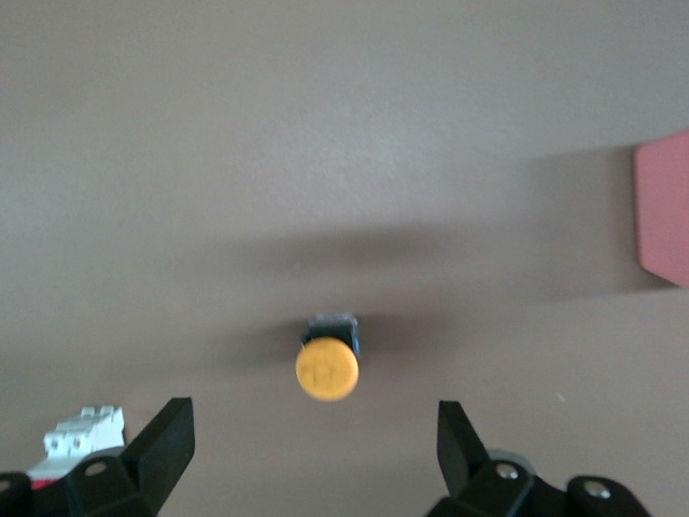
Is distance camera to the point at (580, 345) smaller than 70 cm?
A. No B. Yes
B
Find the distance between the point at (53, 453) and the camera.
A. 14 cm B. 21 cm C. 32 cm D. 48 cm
C
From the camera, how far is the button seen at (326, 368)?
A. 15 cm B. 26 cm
B
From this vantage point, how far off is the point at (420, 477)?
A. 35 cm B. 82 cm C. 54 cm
A
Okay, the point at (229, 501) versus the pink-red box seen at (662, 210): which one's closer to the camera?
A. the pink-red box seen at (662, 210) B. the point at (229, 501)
A
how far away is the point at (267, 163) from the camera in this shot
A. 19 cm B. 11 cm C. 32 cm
C
